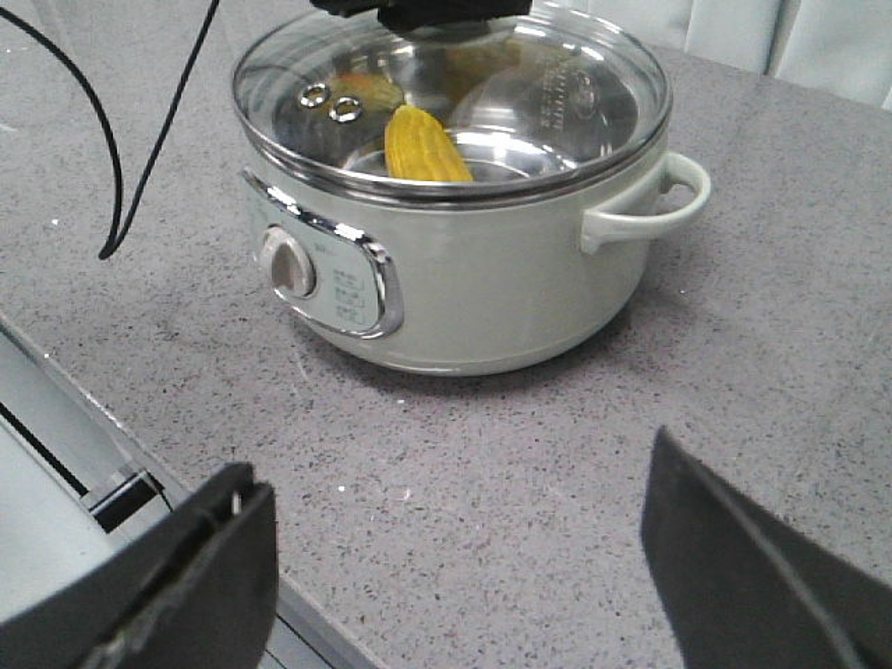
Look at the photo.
Suppose a calibration error shifted a marker from the corn at column 420, row 149 to the pot handle at column 605, row 226. In which direction is the shift, left or right?
right

If someone said the pot handle at column 605, row 226 is to the right of the corn at column 420, row 149 in this photo, would they be wrong?
no

